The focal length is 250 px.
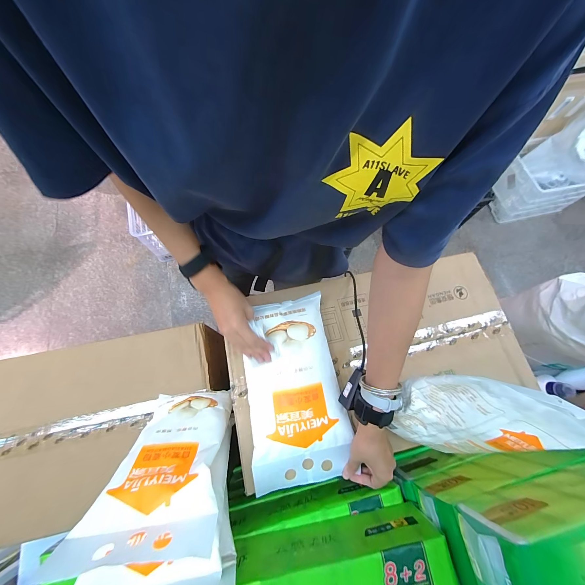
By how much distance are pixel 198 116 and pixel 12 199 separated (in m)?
1.994

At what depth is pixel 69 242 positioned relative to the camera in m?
1.394

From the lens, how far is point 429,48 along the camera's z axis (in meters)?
0.151

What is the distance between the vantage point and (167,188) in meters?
0.237

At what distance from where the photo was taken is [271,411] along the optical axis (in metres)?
0.434

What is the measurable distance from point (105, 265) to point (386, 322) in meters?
1.554

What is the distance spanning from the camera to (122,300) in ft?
4.332

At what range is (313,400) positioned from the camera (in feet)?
1.431

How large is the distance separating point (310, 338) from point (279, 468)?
8.72 inches

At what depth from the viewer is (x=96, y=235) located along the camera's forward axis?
4.646 ft

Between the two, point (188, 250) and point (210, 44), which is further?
point (188, 250)

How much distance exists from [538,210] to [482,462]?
1731 mm

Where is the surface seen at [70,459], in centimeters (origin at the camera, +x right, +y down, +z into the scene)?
(-45.5, 34.2, 51.9)

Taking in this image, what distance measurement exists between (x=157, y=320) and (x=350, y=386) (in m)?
1.178

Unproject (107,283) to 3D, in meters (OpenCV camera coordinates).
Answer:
(-0.986, -0.048, 1.349)

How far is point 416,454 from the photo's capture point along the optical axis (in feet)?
1.640

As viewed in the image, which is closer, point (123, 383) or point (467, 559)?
point (467, 559)

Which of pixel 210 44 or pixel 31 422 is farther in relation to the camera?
pixel 31 422

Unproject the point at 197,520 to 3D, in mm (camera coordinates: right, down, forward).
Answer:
(-119, 287, 318)

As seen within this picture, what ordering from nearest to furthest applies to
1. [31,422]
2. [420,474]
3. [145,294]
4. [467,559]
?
[467,559]
[420,474]
[31,422]
[145,294]

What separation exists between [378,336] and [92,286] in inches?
60.50

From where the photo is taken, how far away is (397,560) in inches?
12.03

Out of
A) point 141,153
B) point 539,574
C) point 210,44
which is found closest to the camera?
point 210,44
